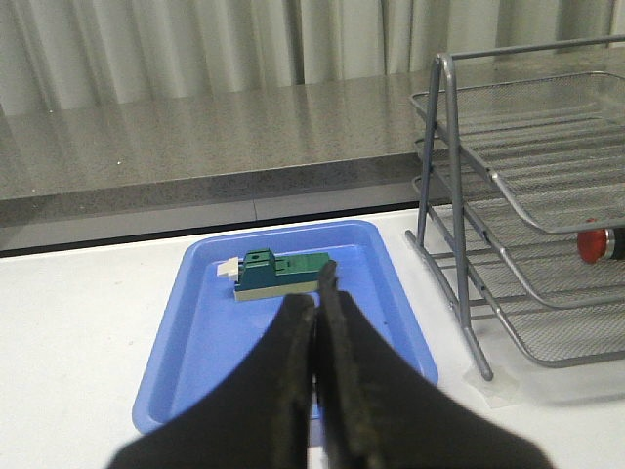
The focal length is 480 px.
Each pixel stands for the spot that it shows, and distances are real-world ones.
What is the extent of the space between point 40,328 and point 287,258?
0.306m

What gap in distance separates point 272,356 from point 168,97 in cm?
132.1

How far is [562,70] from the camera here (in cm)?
109.2

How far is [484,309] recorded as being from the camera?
52.3 cm

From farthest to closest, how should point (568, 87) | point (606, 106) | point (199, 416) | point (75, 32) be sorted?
point (75, 32)
point (568, 87)
point (606, 106)
point (199, 416)

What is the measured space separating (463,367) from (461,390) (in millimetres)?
28

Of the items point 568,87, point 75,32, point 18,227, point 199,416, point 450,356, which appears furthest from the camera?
point 75,32

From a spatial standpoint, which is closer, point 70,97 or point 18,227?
point 18,227

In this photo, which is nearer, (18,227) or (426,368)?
(426,368)

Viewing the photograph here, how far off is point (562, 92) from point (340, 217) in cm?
35.3

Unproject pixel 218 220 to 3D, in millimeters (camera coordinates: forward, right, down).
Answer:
(751, -149, 12)

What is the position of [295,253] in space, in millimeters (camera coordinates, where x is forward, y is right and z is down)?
(664, -25, 57)

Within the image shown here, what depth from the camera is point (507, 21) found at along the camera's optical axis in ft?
4.245

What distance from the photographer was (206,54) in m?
1.277

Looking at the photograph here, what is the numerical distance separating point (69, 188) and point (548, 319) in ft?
2.178

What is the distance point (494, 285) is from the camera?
21.50 inches

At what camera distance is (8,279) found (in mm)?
686

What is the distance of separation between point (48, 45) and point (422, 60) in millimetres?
946

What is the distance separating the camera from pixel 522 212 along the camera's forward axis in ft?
1.170

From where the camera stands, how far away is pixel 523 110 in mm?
623

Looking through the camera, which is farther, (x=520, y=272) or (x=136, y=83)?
(x=136, y=83)

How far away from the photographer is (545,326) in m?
0.481

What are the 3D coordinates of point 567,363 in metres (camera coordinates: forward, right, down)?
(0.386, 0.203, 0.121)
